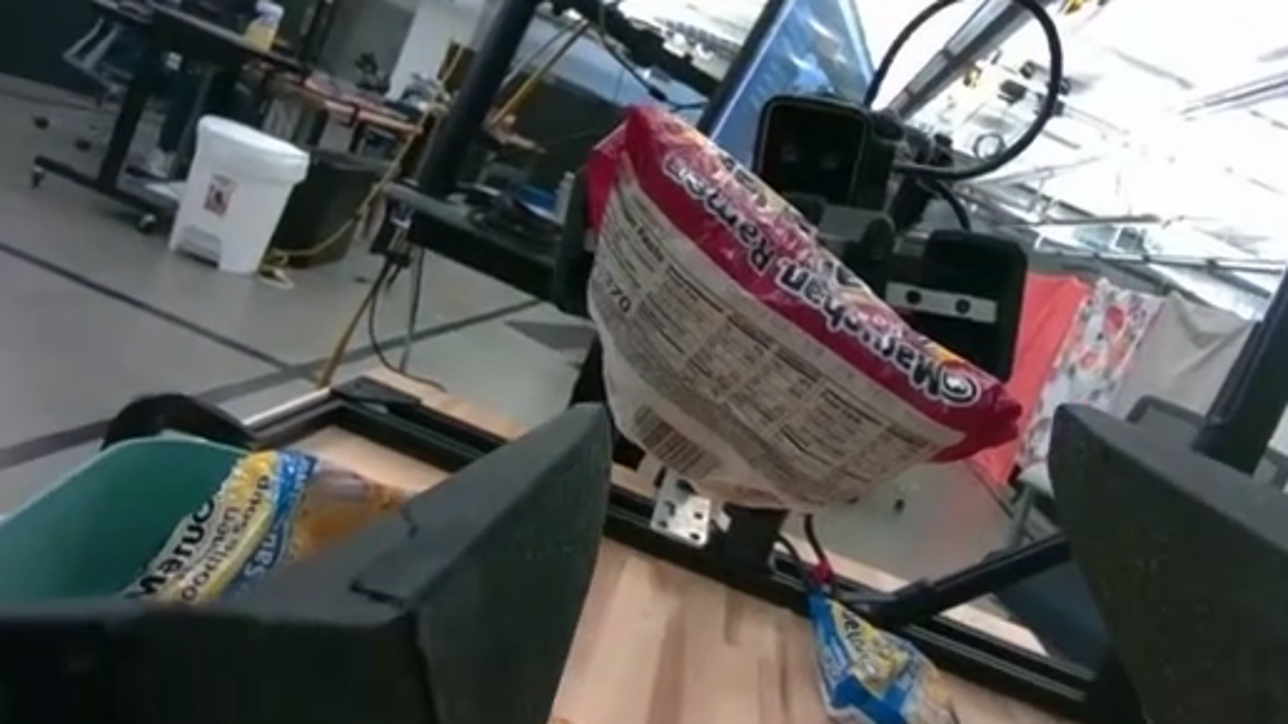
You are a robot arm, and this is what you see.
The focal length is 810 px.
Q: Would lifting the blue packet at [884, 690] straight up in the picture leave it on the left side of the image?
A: No
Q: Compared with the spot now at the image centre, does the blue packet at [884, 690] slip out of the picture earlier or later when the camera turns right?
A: Later
